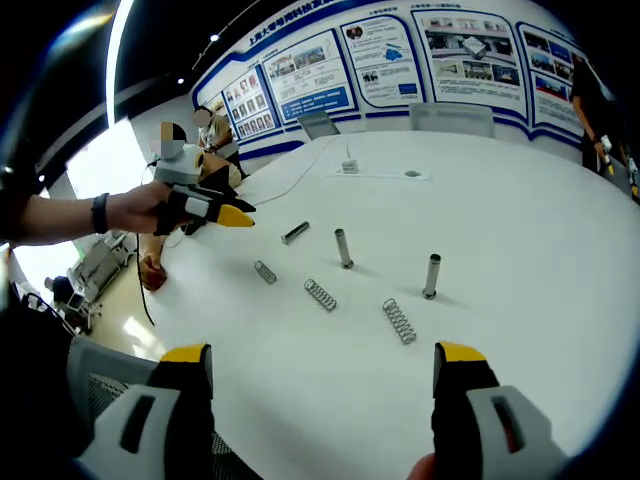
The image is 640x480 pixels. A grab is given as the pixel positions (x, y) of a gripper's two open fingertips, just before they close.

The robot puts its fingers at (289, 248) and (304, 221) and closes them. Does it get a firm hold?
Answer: No

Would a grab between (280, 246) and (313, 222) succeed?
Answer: Yes

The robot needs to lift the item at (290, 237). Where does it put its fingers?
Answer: [[280, 244], [312, 223]]

